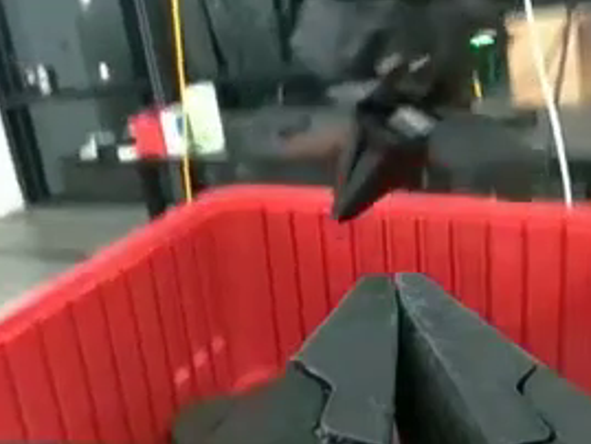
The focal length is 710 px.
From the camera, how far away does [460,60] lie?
384mm

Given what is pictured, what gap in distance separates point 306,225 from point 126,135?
237.2 centimetres

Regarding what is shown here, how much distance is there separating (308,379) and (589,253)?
57.1 cm

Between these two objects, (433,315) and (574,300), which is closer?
(433,315)

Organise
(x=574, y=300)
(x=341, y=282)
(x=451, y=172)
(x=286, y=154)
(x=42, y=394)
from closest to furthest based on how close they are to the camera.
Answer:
(x=451, y=172)
(x=42, y=394)
(x=574, y=300)
(x=341, y=282)
(x=286, y=154)

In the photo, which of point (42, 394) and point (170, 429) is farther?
point (170, 429)

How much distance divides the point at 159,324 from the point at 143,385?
54 mm

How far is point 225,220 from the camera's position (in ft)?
2.389

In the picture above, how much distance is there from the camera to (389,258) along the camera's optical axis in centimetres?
67.8

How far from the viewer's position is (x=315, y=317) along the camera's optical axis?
74.0 centimetres

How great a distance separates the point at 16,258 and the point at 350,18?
13.928 ft

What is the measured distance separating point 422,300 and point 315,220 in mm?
606

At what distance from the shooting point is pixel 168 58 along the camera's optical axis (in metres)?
4.909

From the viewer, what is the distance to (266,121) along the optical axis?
9.590 feet

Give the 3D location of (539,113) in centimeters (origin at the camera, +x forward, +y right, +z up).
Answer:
(123.2, 43.2, 19.3)

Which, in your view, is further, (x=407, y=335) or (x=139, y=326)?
(x=139, y=326)

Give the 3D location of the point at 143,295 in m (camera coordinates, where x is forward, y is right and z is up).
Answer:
(0.627, -0.131, -0.063)

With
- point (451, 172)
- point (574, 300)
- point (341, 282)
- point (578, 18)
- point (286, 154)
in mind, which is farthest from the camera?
point (286, 154)

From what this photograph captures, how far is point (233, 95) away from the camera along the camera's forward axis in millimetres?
4850

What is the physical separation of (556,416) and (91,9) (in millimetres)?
5460

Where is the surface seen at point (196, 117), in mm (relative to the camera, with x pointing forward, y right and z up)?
(2652, -366, 390)

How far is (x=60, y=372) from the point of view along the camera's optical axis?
54.6 cm

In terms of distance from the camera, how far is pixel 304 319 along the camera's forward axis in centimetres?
74.7
